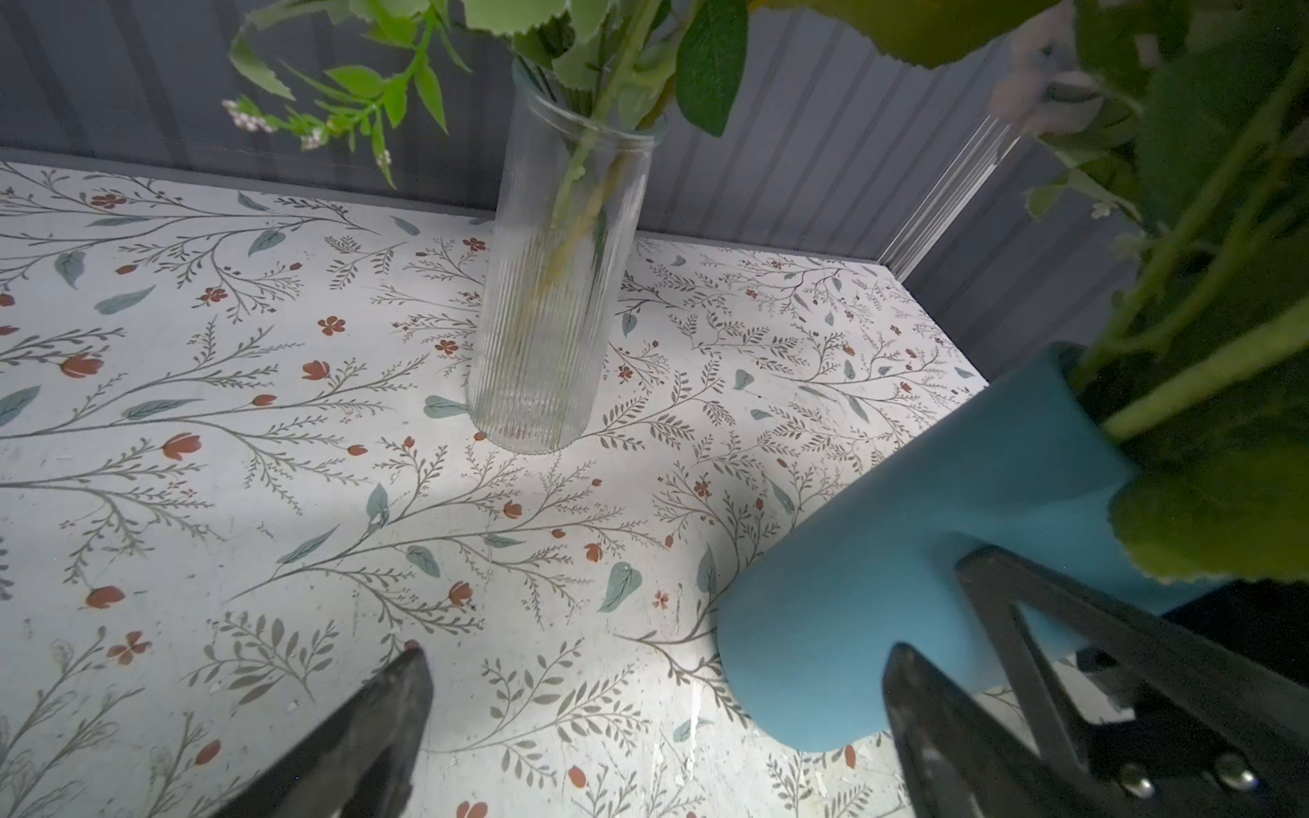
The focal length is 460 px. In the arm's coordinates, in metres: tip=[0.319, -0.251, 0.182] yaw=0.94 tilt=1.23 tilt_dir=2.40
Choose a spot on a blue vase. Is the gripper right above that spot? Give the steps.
Blue vase: at (885, 566)
Where the gripper would land: (534, 780)
Gap right in the image ~ 0.105 m
Gap up in the image ~ 0.052 m
Image right, in the arm's axes = (cos(yaw), sin(yaw)) = (cos(0.94), sin(0.94)) = (0.590, 0.808)
Image up, in the arm's axes = (-sin(yaw), cos(yaw)) = (-0.808, 0.590)
Move = gap right * image right + gap up * image up = 0.105 * (0.590, 0.808) + 0.052 * (-0.808, 0.590) = (0.020, 0.116) m
Goal = tip + move = (0.319, -0.251) + (0.020, 0.116) = (0.339, -0.135) m
Distance to move = sqrt(0.020**2 + 0.116**2) = 0.118 m
Lined up (within 0.02 m)? 0.118 >= 0.02, so no
